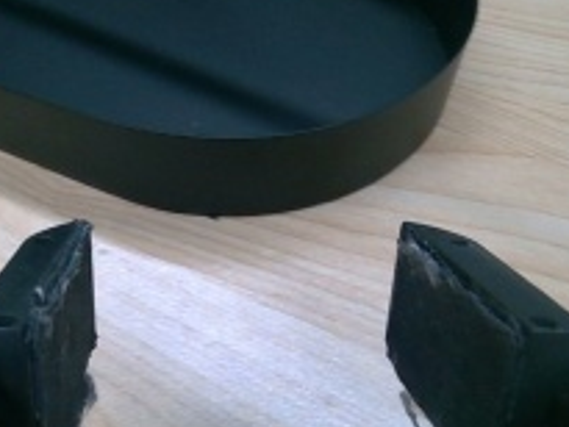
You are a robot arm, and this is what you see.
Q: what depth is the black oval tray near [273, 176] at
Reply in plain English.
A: The z-distance from the camera to the black oval tray near [273, 176] is 6.3 inches.
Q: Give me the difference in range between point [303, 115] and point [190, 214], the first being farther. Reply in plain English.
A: Point [303, 115] is more remote from the camera than point [190, 214] by 1.1 inches.
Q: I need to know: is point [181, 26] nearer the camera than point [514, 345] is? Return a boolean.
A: false
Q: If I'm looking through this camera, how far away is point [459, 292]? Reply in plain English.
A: Judging by eye, point [459, 292] is 3.4 inches from the camera.
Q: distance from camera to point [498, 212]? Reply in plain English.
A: Point [498, 212] has a depth from the camera of 7.1 inches.
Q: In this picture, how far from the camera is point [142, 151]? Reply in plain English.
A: Point [142, 151] is at a depth of 6.1 inches.
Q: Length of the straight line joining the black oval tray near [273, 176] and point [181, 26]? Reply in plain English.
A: A straight line from the black oval tray near [273, 176] to point [181, 26] would be 3.8 inches long.
